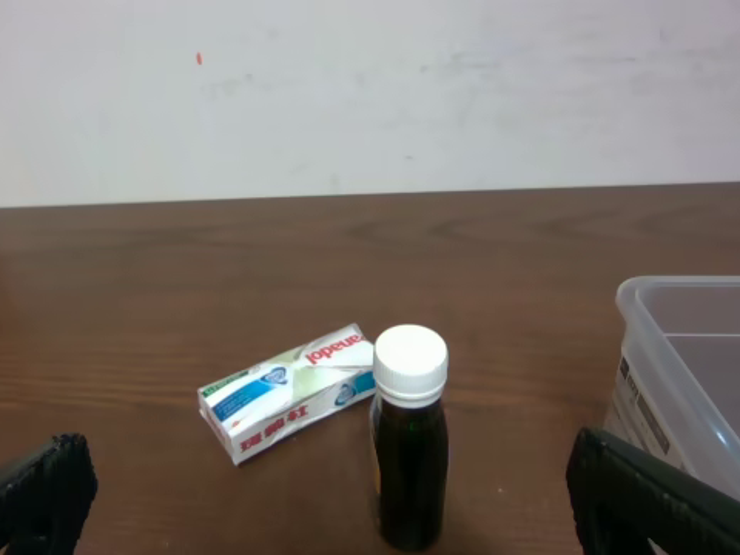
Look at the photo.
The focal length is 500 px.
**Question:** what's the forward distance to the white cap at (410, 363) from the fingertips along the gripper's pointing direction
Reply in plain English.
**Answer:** Approximately 8.9 centimetres.

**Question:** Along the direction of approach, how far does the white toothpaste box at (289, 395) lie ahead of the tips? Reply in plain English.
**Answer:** Around 16.3 centimetres forward.

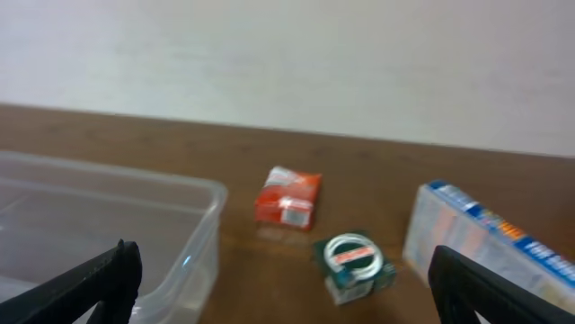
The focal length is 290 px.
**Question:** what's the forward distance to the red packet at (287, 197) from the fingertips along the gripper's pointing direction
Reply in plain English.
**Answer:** Approximately 23.7 centimetres.

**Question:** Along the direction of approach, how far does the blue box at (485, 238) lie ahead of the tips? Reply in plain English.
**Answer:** Around 11.1 centimetres forward.

